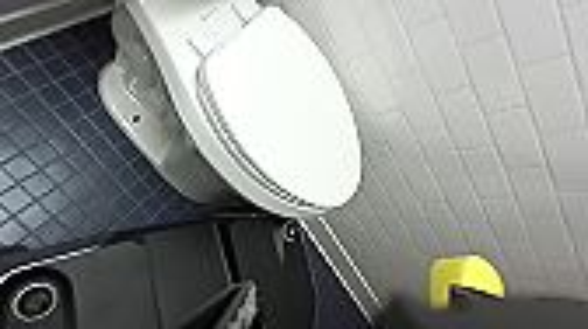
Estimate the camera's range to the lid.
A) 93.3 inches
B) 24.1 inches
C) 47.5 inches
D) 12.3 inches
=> B)
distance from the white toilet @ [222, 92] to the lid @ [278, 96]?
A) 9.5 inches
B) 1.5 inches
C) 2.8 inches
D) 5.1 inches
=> D)
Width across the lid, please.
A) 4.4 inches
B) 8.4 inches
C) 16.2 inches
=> C)
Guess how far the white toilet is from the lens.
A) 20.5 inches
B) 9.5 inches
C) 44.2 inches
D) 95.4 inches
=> A)
